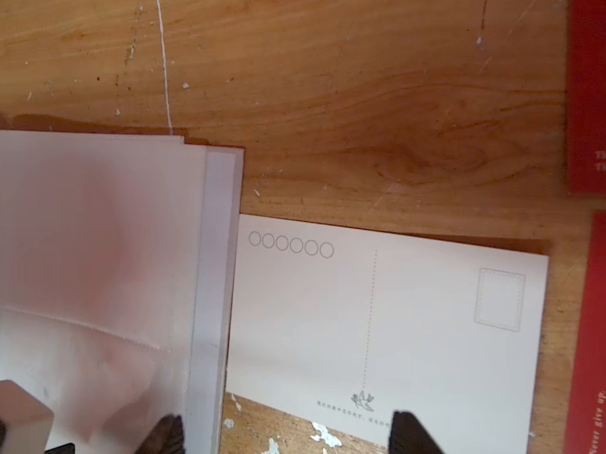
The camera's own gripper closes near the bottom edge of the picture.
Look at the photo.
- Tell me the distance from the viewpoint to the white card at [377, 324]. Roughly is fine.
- 0.18 m
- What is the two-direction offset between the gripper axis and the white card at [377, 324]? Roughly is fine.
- Right 0.04 m / down 0.04 m
